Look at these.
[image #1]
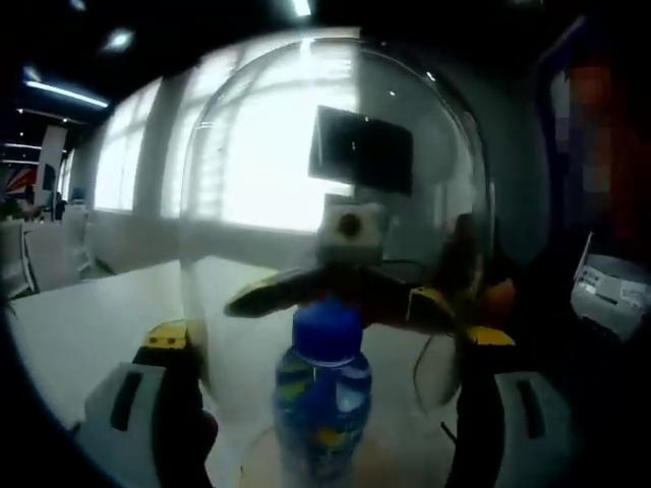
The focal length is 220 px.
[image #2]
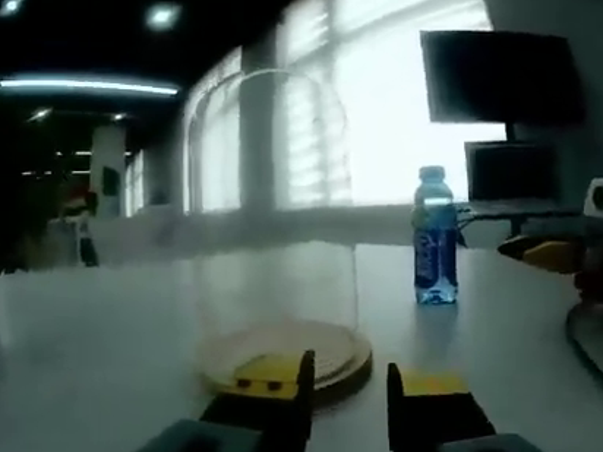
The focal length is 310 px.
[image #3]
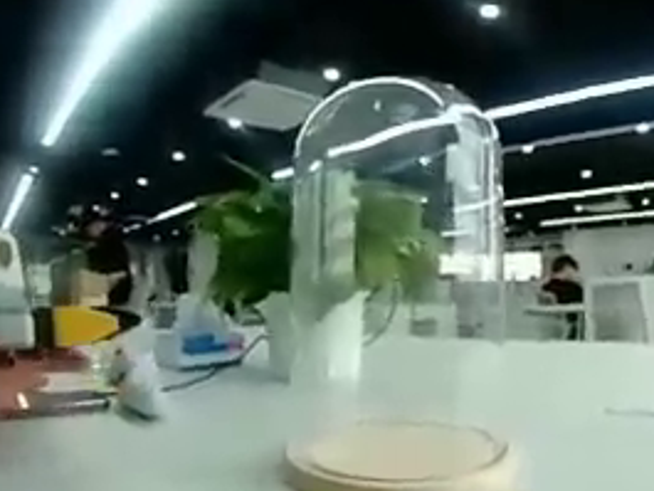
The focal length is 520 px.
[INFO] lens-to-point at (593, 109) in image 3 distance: 160.7 inches.
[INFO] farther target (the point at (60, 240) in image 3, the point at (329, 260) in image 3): The point at (60, 240) in image 3.
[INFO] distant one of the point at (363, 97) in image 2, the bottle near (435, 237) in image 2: The point at (363, 97) in image 2.
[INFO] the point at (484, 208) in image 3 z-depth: 12.7 inches.
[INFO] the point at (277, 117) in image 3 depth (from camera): 176.4 inches.
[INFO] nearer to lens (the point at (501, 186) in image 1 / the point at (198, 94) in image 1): The point at (501, 186) in image 1.
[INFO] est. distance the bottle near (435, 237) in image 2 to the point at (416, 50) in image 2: 61.5 inches.
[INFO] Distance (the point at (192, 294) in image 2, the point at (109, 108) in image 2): 183.6 inches.
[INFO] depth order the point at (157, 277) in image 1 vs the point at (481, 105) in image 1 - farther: The point at (481, 105) in image 1.
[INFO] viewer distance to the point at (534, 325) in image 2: 11.1 inches.
